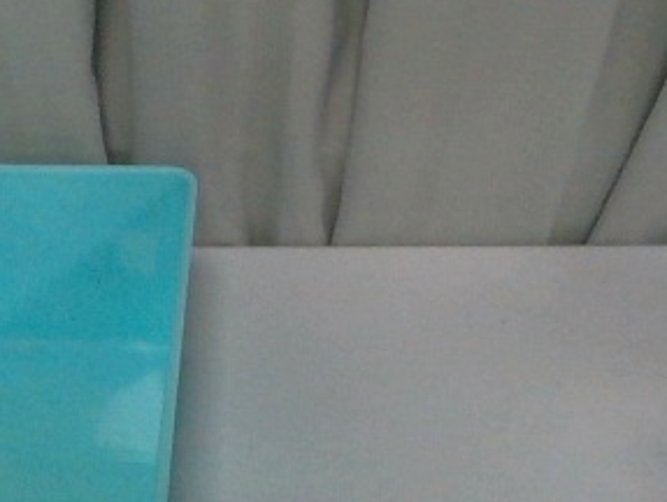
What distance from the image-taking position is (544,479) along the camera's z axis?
430 mm

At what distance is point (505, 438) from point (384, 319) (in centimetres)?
9.0

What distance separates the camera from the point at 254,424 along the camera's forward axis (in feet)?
1.431

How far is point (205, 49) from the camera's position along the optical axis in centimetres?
44.8

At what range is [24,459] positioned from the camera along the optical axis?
403mm

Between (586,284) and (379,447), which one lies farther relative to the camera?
(586,284)

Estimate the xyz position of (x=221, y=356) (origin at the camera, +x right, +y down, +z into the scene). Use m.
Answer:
(-0.056, 0.052, 0.466)

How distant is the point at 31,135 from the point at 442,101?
214 millimetres

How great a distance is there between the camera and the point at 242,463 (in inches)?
16.47

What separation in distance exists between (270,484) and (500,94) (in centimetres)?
22.5

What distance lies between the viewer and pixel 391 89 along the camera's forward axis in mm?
473

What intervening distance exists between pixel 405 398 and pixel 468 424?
3.1cm

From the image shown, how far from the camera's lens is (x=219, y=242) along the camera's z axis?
536 millimetres

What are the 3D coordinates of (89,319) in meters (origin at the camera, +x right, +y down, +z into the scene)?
(-0.121, 0.034, 0.454)

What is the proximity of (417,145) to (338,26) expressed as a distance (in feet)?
0.260

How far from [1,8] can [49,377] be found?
0.179 m

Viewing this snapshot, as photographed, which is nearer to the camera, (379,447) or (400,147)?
(379,447)

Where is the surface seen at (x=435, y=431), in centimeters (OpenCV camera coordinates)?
(4.6, 8.2, 44.6)

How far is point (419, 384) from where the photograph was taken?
466 millimetres

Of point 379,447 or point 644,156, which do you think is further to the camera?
point 644,156

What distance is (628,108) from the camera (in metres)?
0.508
